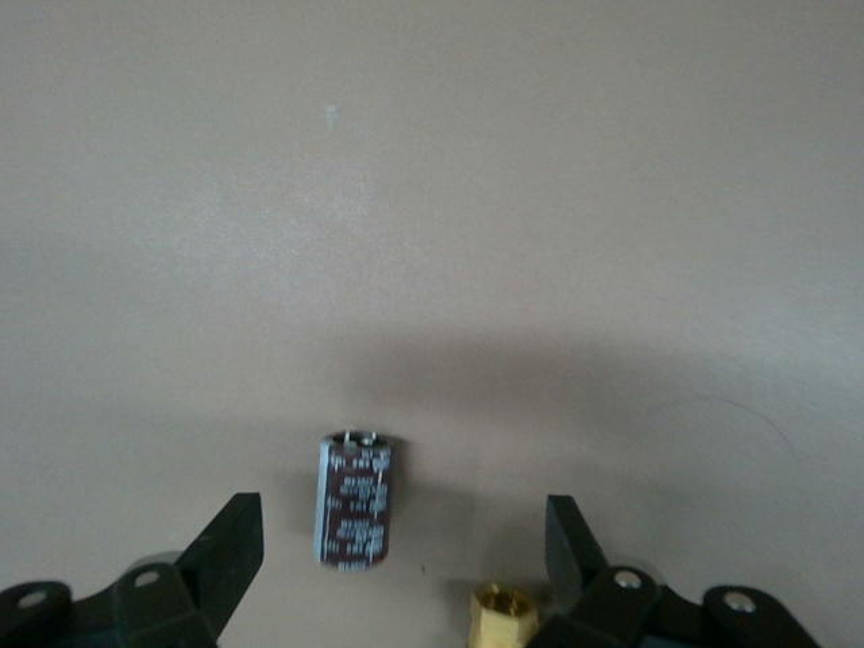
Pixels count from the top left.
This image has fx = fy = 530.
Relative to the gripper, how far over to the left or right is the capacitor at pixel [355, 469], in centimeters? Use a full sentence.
Measured sideways from the fingers, the position of the capacitor at pixel [355, 469] is 2.0 centimeters left.
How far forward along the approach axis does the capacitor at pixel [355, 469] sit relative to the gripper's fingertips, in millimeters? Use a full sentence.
The gripper's remaining advance to be level with the capacitor at pixel [355, 469] is 31 millimeters.
